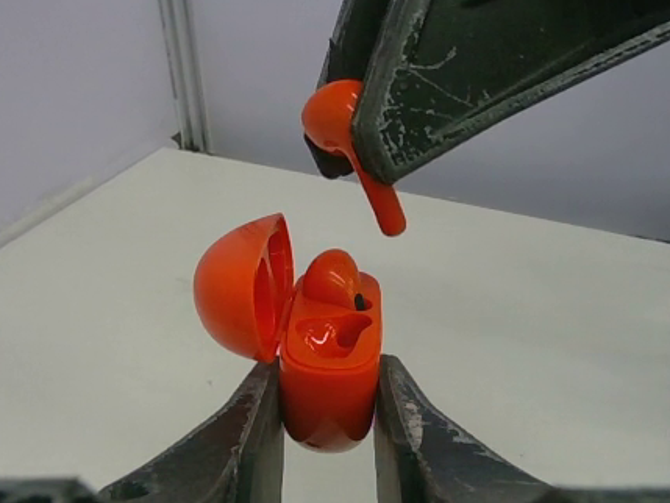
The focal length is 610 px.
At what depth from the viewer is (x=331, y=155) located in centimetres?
12.7

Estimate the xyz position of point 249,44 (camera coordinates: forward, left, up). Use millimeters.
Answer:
(856, 118, 284)

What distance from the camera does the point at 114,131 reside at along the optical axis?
0.831m

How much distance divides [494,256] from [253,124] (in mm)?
437

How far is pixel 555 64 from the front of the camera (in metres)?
0.125

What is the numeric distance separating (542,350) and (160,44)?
67.2cm

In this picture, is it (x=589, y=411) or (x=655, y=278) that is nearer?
(x=589, y=411)

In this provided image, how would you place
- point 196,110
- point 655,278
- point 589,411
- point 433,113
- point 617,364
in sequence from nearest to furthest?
point 433,113 < point 589,411 < point 617,364 < point 655,278 < point 196,110

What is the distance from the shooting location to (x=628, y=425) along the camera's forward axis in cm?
46.2

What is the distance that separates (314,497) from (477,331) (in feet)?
0.741

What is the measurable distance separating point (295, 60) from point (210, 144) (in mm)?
215

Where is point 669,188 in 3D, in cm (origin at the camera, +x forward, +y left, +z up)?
(72.0, -39.6, 7.5)

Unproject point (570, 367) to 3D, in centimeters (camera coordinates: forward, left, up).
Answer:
(51.7, -20.3, -10.0)

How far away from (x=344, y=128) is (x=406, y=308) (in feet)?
1.581

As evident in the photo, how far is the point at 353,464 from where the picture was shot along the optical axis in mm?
435

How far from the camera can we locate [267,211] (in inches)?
29.53

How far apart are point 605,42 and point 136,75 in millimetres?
816

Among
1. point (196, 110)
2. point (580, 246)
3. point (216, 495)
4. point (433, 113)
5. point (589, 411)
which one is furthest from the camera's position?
point (196, 110)

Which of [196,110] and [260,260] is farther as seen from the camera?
[196,110]

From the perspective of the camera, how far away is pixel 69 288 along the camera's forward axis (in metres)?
0.620

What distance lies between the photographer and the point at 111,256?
2.191 ft

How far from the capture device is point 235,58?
87.6cm

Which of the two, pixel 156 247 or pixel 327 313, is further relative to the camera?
pixel 156 247
